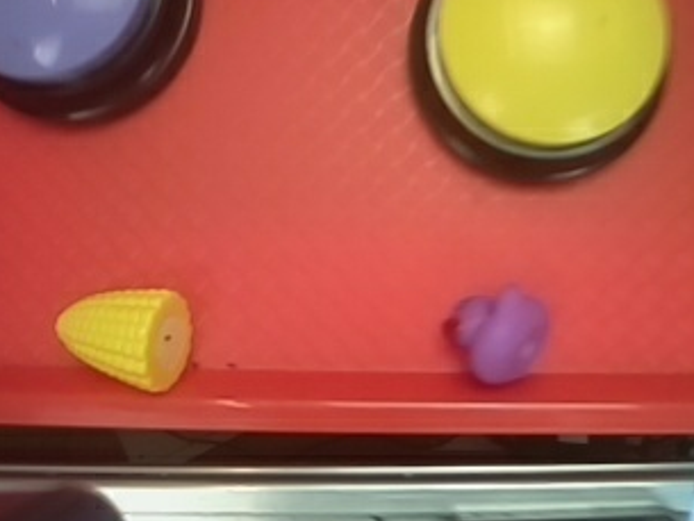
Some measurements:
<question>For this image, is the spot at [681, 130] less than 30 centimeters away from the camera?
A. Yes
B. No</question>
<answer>A</answer>
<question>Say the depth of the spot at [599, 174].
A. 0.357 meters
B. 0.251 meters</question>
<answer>B</answer>
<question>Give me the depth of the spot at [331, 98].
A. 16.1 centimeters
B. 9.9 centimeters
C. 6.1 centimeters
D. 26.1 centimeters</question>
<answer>D</answer>
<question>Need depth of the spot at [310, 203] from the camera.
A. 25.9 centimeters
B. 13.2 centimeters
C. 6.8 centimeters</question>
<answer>A</answer>
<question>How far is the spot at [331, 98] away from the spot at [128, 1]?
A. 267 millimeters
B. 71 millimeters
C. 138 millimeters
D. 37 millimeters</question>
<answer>B</answer>
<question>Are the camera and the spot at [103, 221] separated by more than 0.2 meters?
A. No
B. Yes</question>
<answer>B</answer>
